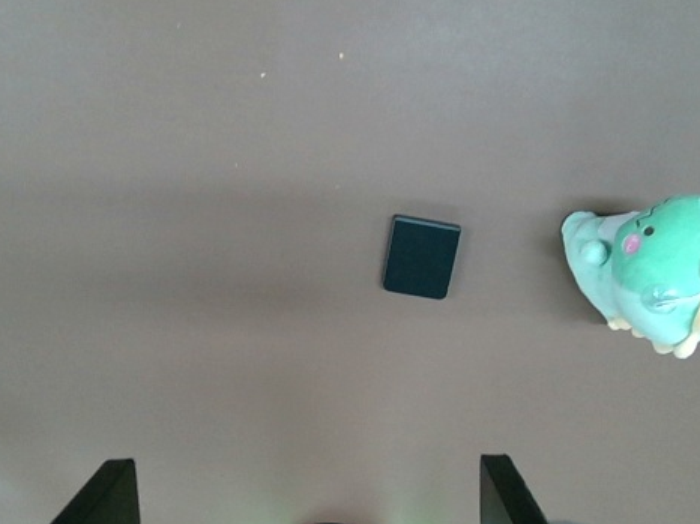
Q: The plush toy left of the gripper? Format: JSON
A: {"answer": false}
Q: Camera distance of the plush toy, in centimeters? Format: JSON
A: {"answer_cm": 45.3}
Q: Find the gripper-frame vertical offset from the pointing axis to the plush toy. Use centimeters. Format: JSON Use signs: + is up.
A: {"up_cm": 1.7}
